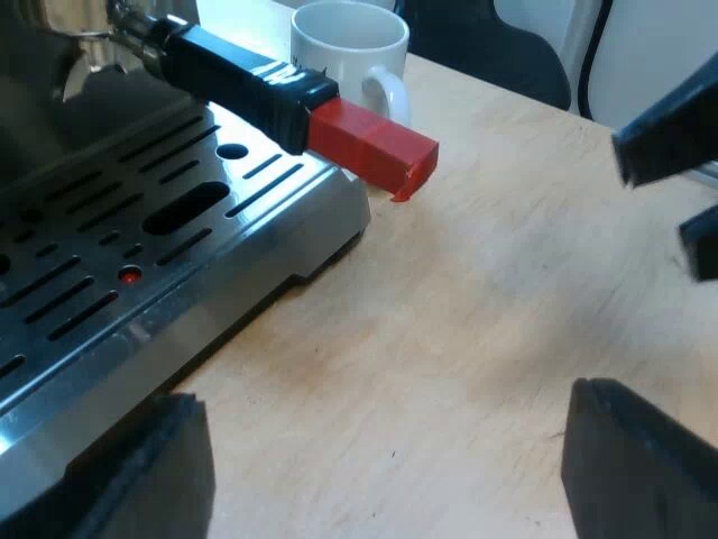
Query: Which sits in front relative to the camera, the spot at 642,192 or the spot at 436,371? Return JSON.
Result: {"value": "spot at 436,371"}
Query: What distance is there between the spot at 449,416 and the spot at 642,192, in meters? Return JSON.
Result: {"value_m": 0.278}
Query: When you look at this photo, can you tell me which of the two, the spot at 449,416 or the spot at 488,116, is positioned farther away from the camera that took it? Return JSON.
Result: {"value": "spot at 488,116"}
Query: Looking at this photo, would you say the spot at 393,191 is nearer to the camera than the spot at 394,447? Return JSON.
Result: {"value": true}
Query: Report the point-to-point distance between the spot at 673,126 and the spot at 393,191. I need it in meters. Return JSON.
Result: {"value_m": 0.100}
